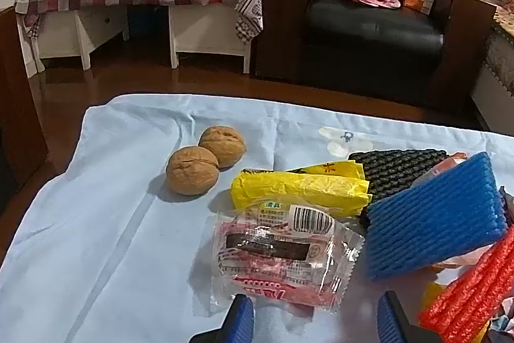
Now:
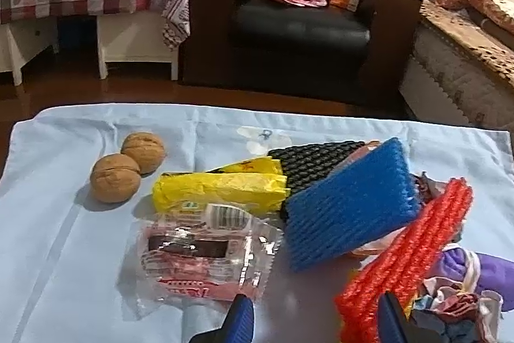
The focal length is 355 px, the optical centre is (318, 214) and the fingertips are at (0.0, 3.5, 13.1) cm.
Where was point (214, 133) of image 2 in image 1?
[295, 131]
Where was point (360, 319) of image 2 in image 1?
[444, 336]
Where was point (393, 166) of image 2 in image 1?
[482, 181]
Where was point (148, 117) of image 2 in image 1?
[227, 111]
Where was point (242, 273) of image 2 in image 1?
[322, 278]
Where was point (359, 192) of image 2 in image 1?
[445, 205]
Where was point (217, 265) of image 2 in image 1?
[296, 268]
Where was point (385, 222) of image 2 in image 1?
[470, 238]
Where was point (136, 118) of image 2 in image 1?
[214, 110]
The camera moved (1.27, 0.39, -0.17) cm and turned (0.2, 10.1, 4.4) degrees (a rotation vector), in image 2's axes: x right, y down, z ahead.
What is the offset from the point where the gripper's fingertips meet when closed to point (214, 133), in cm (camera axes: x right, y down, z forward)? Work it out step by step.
Same point in image 1: (295, 131)
Lens distortion: too large to triangulate
Depth ≈ 29.8 cm
Right of the camera ≈ -9.1 cm
Down from the camera ≈ -7.1 cm
Offset = (right, down, depth) - fingertips = (-9.1, -7.1, 29.8) - (0.0, 3.5, 13.1) = (-9.1, -10.6, 16.7) cm
Is that point where the fingertips would close? no
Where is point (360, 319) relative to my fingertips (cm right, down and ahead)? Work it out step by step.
Same point in image 1: (444, 336)
Lens distortion: too large to triangulate
Depth ≈ 13.5 cm
Right of the camera = (x - centre x) · depth / focal length = (360 - 318) · 13.5 / 355 = 1.6 cm
Down from the camera = (y - centre y) · depth / focal length = (319 - 214) · 13.5 / 355 = 4.0 cm
Offset = (right, down, depth) - fingertips = (1.6, 4.0, 13.5) - (0.0, 3.5, 13.1) = (1.6, 0.5, 0.4) cm
Is that point where the fingertips would close? yes
